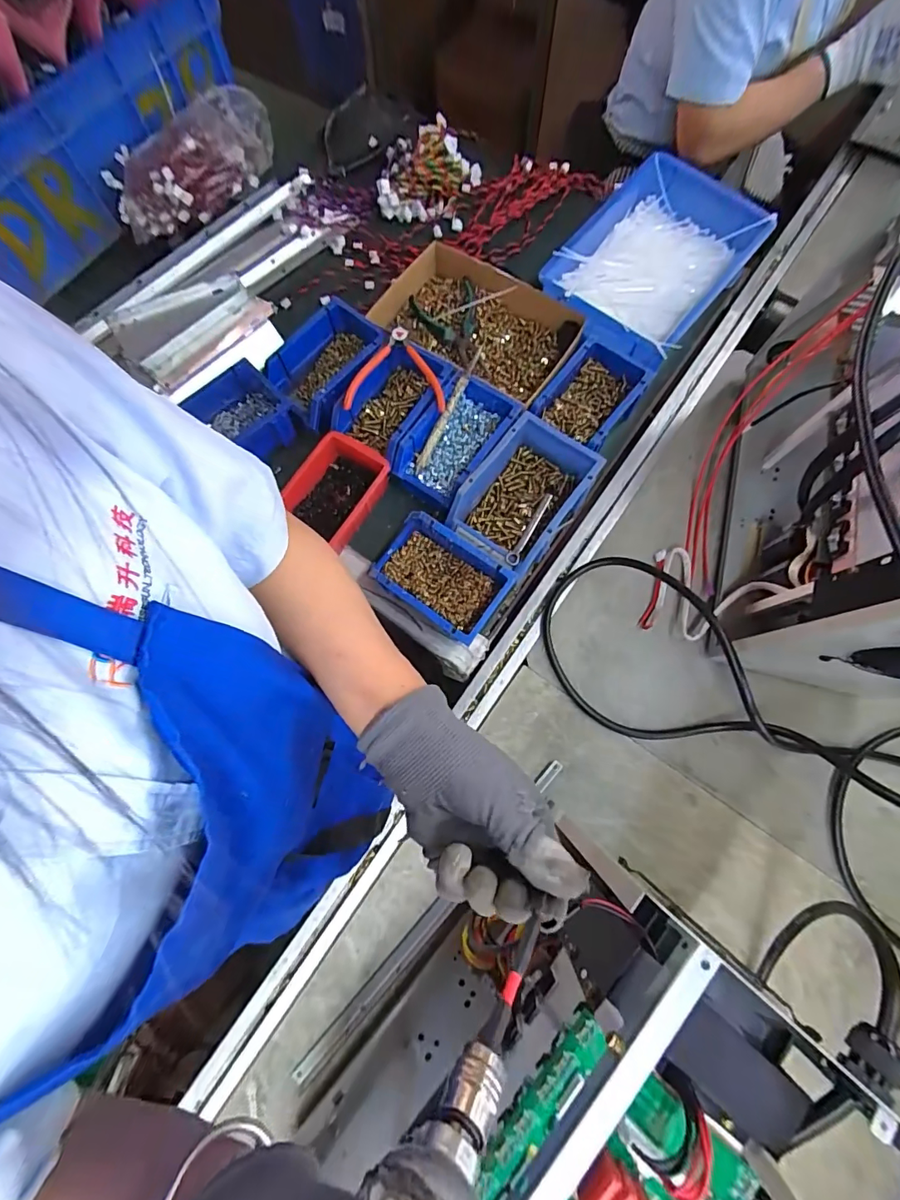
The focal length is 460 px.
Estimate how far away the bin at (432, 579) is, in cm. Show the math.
Edge pixels: (391, 542), (488, 611)
Physical size across the line of sight ≈ 14.5 cm
Apparent size = √((488 - 391)² + (611 - 542)²) = 119 px
Depth = focal length × physical size / apparent size = 460 × 14.5 / 119 = 56.1 cm
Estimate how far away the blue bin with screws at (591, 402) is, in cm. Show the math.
Edge pixels: (619, 354), (562, 433)
Physical size across the line of sight ≈ 13.2 cm
Apparent size = √((619 - 562)² + (433 - 354)²) = 97 px
Depth = focal length × physical size / apparent size = 460 × 13.2 / 97 = 62.6 cm
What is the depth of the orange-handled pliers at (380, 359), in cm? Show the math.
Edge pixels: (343, 398), (445, 398)
Physical size across the line of sight ≈ 13.2 cm
Apparent size = 445 - 343 = 102 px
Depth = focal length × physical size / apparent size = 460 × 13.2 / 102 = 59.5 cm
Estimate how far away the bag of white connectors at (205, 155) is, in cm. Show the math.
Edge pixels: (122, 223), (266, 109)
Physical size across the line of sight ≈ 30.6 cm
Apparent size = √((266 - 122)² + (223 - 109)²) = 184 px
Depth = focal length × physical size / apparent size = 460 × 30.6 / 184 = 76.5 cm
